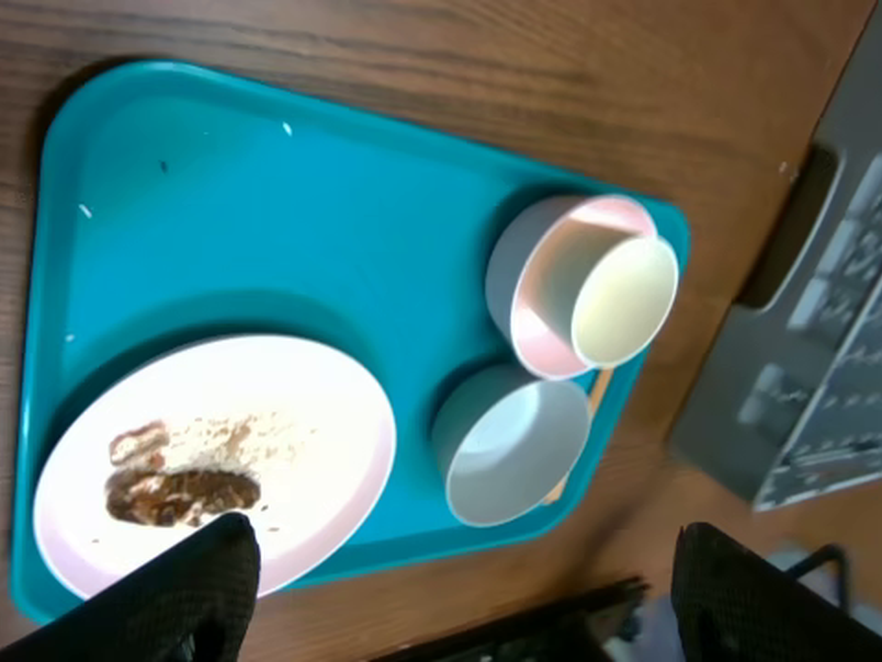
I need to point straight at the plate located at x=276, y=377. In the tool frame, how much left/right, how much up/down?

left 103 mm, down 89 mm

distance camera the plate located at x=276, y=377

319 mm

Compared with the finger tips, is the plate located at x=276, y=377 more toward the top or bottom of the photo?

top

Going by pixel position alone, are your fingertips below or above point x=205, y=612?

above

